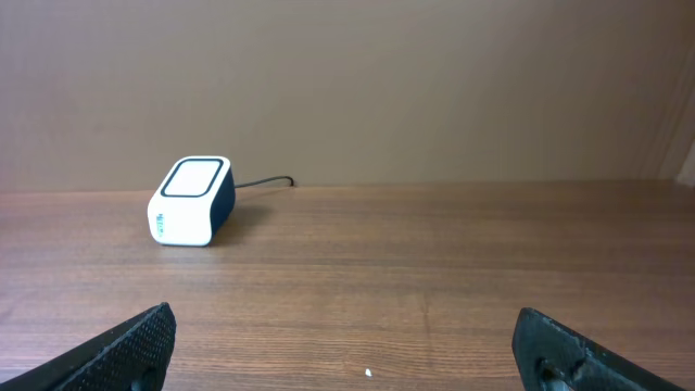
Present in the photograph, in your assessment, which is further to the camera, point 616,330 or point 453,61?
point 453,61

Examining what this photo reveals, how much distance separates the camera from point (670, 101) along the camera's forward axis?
1.820 feet

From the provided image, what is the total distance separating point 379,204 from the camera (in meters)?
0.562

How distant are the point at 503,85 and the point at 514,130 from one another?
0.263 ft

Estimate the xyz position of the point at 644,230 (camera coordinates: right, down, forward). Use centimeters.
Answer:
(40.2, 4.9, 46.7)

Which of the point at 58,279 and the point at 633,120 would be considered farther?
the point at 633,120

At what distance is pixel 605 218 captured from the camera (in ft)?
1.635

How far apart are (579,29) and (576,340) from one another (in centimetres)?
60.0

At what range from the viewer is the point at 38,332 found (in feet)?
1.128

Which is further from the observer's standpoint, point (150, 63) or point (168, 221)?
point (150, 63)

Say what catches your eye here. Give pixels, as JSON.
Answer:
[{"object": "thin black cable", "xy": [264, 180]}]

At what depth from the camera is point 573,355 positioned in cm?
7.1

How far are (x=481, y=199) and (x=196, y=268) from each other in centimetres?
43.2

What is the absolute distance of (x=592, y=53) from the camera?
0.528 meters

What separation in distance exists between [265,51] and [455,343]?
18.76 inches

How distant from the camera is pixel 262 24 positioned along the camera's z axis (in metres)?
0.526

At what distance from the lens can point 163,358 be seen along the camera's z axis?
3.53 inches

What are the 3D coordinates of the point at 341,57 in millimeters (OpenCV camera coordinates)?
(-4, -212, 543)
